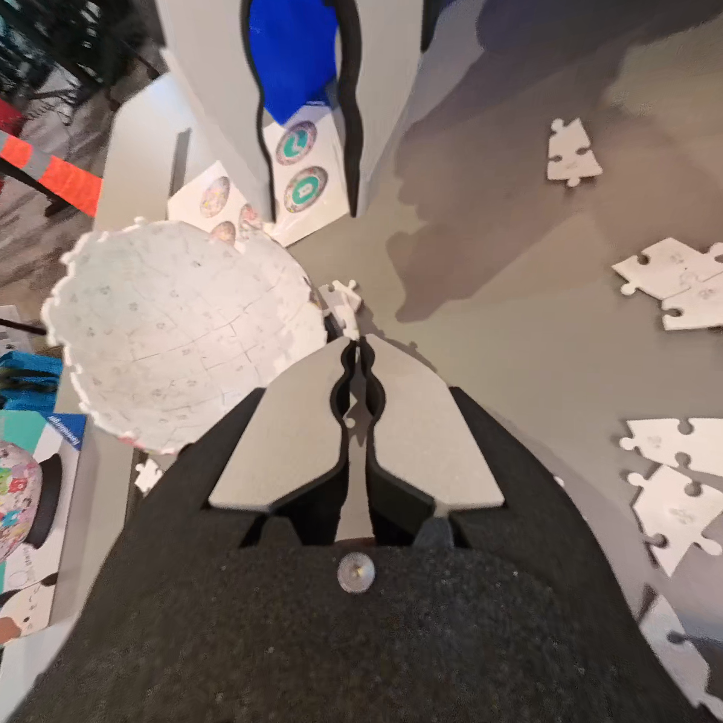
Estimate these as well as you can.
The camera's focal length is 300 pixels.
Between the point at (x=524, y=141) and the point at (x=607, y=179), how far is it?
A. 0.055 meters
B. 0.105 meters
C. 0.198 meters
A.
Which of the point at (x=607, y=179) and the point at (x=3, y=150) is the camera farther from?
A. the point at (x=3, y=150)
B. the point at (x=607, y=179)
A.
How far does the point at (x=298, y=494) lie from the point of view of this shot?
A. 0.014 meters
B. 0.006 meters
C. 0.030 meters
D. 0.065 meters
D.
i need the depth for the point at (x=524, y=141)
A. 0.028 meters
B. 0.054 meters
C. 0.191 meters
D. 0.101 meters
C.
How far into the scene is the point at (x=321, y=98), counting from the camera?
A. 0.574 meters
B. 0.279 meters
B.
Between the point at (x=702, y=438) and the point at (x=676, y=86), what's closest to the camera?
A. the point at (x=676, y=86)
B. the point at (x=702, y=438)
B.
